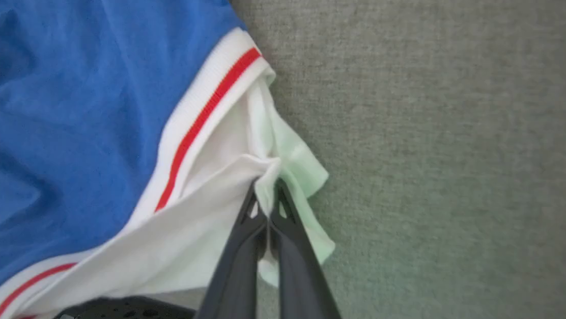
Q1. How far do you reckon the surface at (536, 223) is from the surface at (499, 27)? [centimetres]
A1. 7.4 centimetres.

Q2. How far does the camera sit from the surface at (492, 47)? [centimetres]
A2. 9.4 centimetres.

Q3. Checking: how far is the surface at (444, 100) from my camera right now? [centimetres]
A3. 9.7 centimetres.

Q4. What's the depth of the surface at (370, 60) in this frame? [centimetres]
A4. 10.0 centimetres.

Q5. Let me know the depth of the surface at (499, 27). [centimetres]
A5. 9.3 centimetres.

